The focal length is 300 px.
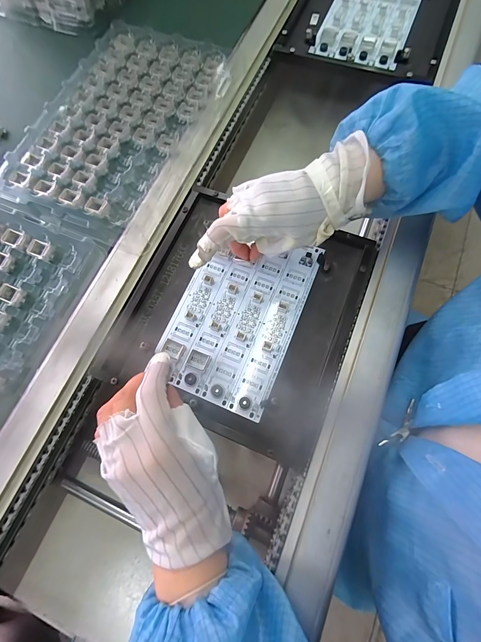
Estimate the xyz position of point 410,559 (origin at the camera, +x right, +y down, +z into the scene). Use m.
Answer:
(0.131, 0.184, 0.234)

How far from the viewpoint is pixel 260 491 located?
374 mm

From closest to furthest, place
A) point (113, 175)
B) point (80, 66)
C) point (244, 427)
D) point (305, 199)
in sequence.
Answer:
point (305, 199), point (244, 427), point (113, 175), point (80, 66)

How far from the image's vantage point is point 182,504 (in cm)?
20.3

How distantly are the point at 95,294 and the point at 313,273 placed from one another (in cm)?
24.8

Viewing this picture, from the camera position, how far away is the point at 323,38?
475mm

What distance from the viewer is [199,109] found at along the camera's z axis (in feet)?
1.362

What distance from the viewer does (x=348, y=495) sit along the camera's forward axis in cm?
26.9

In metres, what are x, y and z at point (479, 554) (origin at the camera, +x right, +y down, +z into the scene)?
(0.147, 0.144, 0.189)

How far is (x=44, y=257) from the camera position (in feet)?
1.110

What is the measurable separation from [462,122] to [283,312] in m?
0.210

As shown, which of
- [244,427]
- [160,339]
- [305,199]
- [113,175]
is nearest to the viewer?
[305,199]

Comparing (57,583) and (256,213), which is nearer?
(256,213)

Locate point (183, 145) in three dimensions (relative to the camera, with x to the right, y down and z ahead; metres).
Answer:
(-0.076, -0.230, 0.402)

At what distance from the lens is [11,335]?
31.7 centimetres

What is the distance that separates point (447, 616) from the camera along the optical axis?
0.192 m

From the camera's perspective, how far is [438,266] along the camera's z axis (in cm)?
116.2

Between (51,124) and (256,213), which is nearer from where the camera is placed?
(256,213)

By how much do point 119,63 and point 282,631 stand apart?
0.656m

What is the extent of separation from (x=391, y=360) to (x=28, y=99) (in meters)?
0.584

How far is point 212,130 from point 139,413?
376 millimetres

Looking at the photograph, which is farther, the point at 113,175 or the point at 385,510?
the point at 113,175

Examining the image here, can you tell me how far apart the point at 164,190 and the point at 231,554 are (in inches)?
14.81
